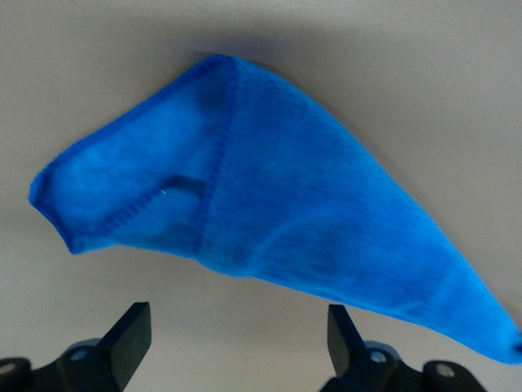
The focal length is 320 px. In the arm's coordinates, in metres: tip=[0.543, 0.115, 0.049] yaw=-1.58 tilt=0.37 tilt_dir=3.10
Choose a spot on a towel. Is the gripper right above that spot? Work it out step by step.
Towel: pixel (229, 173)
Spot straight below the gripper: (245, 266)
Error right in the image ≈ -0.008 m
Error up in the image ≈ 0.060 m
Image right, in the arm's axes = (cos(yaw), sin(yaw)) = (cos(-1.58), sin(-1.58)) = (-0.009, -1.000)
Image up, in the arm's axes = (-sin(yaw), cos(yaw)) = (1.000, -0.009)
Move = error right × image right + error up × image up = -0.008 × (-0.009, -1.000) + 0.060 × (1.000, -0.009) = (0.060, 0.007) m
Goal = tip + move = (0.543, 0.115) + (0.060, 0.007) = (0.603, 0.122) m
Distance to move = √(0.060² + 0.007²) = 0.060 m
Lined up (within 0.02 m)? 0.060 ≥ 0.02, so no
